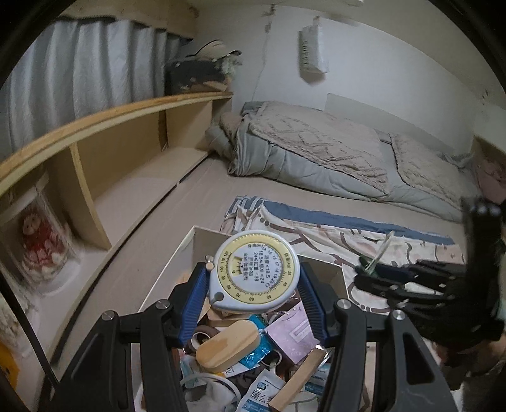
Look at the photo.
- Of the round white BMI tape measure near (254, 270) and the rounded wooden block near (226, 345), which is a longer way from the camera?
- The rounded wooden block
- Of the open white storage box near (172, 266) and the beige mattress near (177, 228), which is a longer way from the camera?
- The beige mattress
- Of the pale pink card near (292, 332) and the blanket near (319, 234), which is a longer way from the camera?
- The blanket
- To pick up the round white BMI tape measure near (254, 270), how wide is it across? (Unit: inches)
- 2.1in
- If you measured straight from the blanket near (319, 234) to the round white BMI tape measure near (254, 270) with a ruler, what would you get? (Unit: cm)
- 43.5cm
